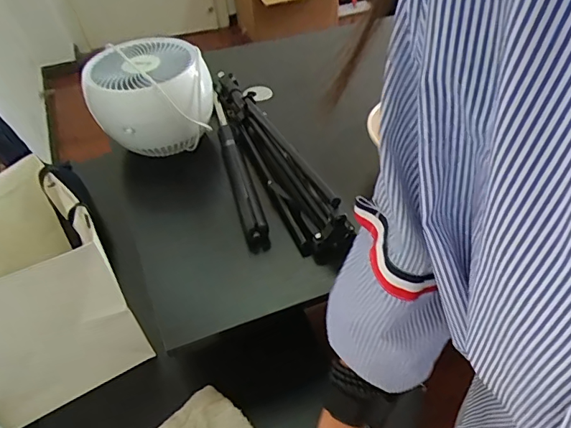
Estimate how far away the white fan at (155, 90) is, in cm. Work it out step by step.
Edge pixels: (83, 96), (214, 96)
Real size: about 21.4 cm
Apparent size = 214 - 83 = 131 px
Focal length: about 470 px
Depth = focal length * real size / apparent size = 470 * 21.4 / 131 = 76.8 cm
